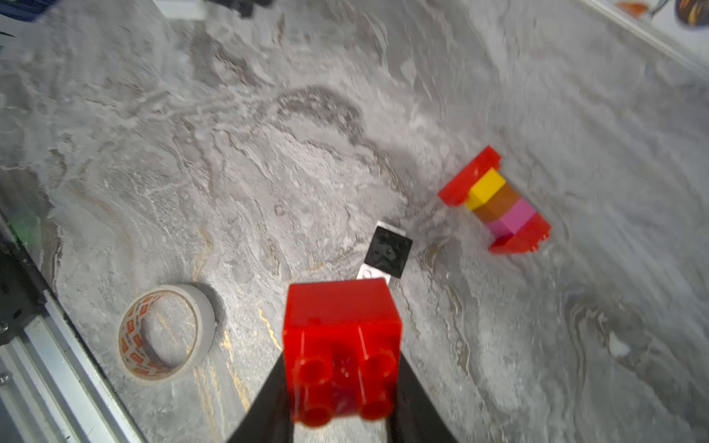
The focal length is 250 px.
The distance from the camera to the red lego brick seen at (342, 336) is 2.7 inches.
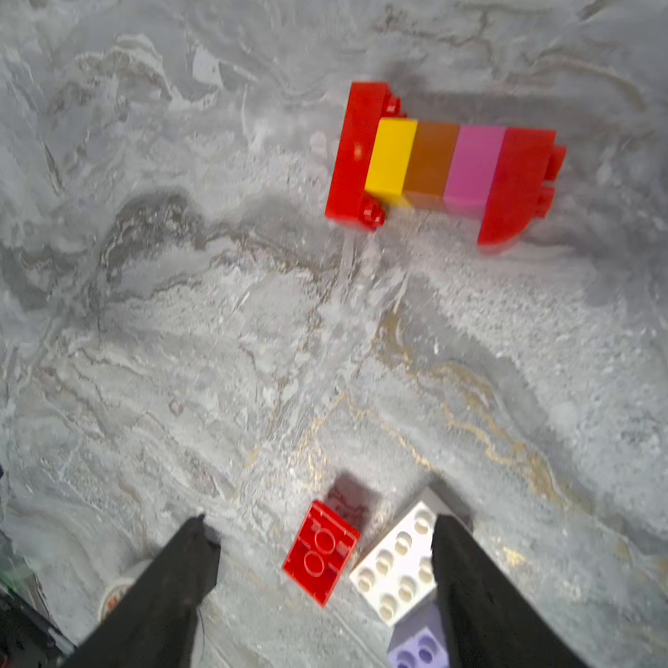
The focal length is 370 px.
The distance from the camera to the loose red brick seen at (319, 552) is 8.6 inches.
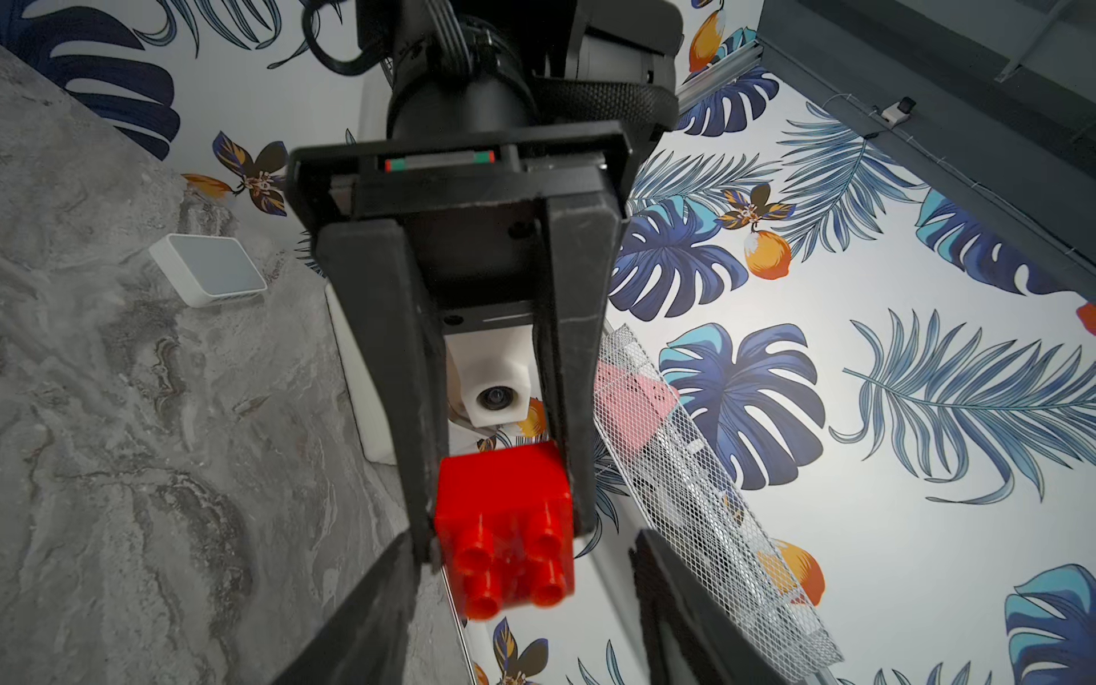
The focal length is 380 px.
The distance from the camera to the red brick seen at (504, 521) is 3.7 inches.
